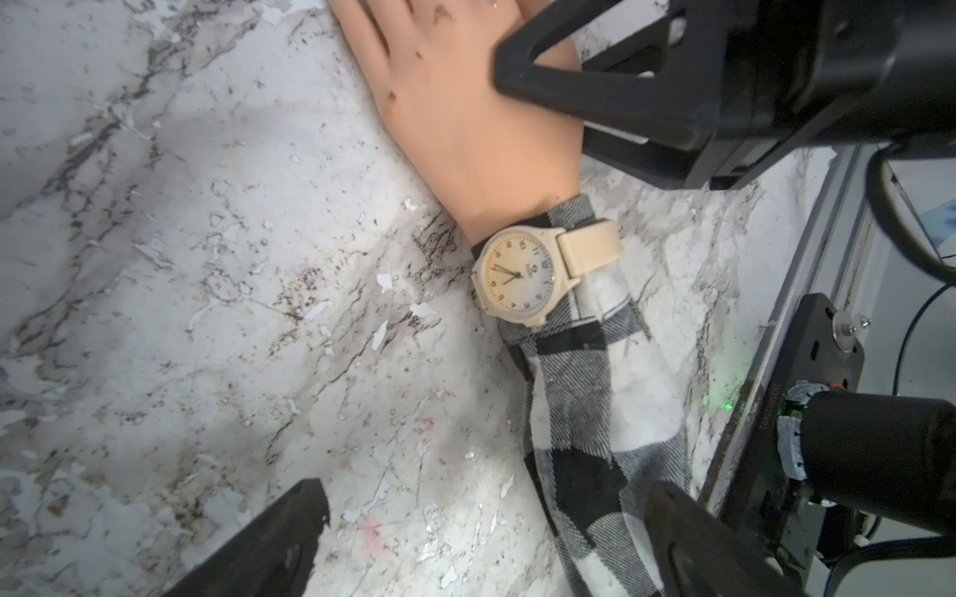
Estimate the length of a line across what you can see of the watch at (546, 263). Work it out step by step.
Actual size ≈ 3.1 cm
Endpoints: (514, 225), (569, 290)
Size in pixels = √((569 − 514)² + (290 − 225)²) = 85 px
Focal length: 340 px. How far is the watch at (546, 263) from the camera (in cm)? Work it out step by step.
Distance from the camera = focal length × actual size / size in pixels = 340 × 3.1 / 85 = 12.4 cm
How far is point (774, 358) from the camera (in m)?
0.237
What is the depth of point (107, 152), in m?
0.114
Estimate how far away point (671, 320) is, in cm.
20.5
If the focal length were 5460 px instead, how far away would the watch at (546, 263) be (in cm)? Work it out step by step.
Distance from the camera = focal length × actual size / size in pixels = 5460 × 3.1 / 85 = 199.1 cm
